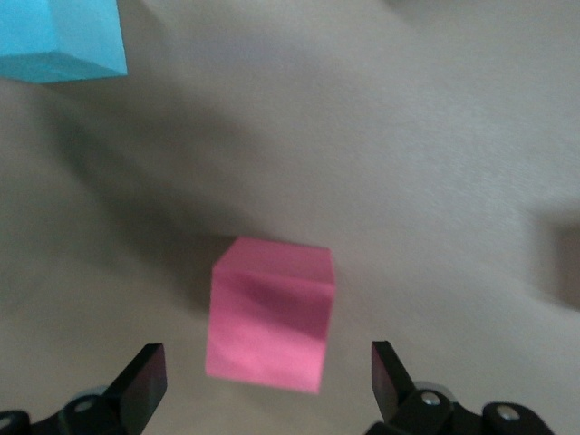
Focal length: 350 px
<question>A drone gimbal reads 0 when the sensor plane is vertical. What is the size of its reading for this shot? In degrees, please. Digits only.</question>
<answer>78</answer>
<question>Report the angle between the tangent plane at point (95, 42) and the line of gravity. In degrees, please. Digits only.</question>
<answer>0</answer>
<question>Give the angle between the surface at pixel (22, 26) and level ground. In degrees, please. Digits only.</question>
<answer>6</answer>
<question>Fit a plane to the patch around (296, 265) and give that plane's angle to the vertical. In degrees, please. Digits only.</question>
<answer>1</answer>
